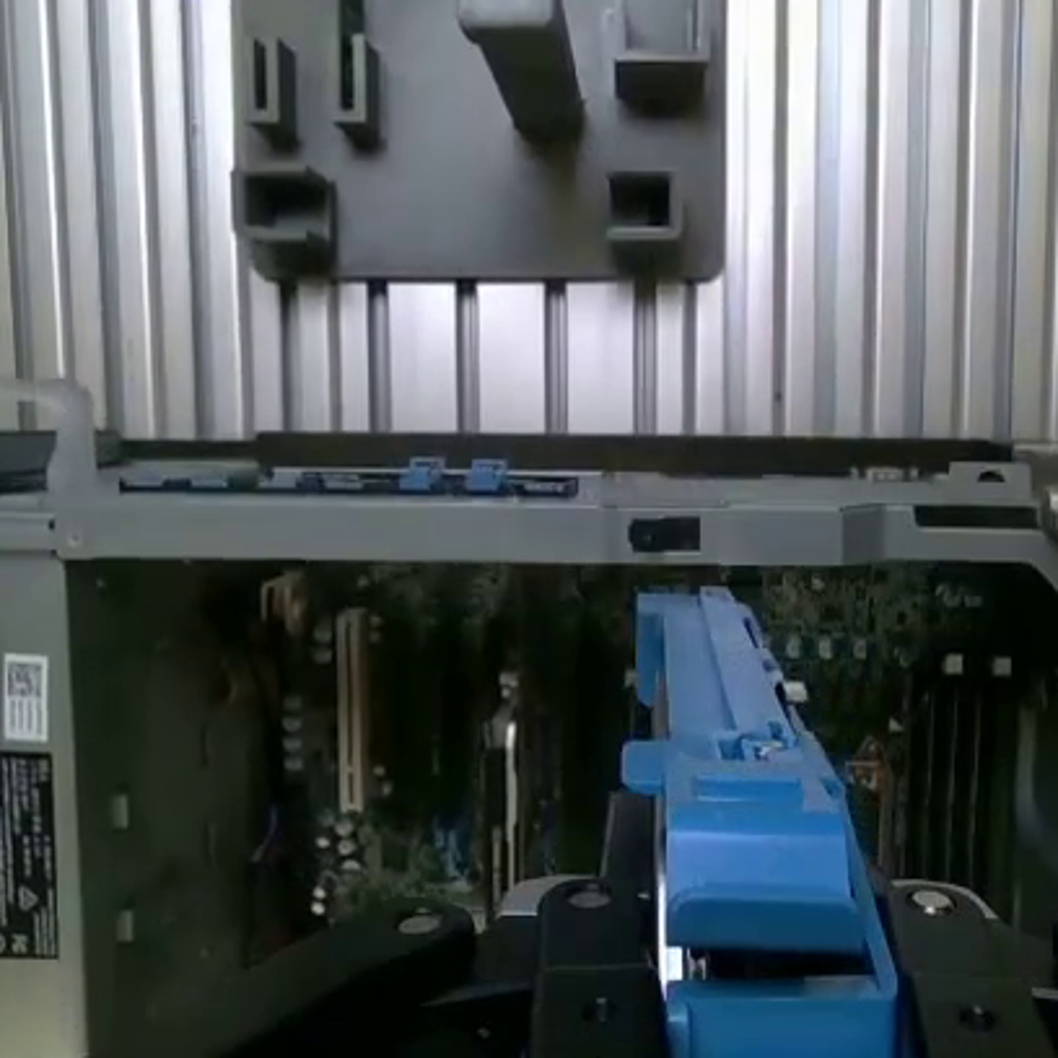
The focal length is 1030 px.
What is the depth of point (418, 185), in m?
0.438
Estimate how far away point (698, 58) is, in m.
0.402
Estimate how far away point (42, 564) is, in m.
0.293
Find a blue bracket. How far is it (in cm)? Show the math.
Location: (761, 872)
Endpoints: (663, 869), (854, 834)
Apparent span = √((854 − 663)² + (869 − 834)²) = 194 px
Physical span ≈ 2.1 cm
Depth = focal length × physical span / apparent span = 1030 × 2.1 / 194 = 11.1 cm
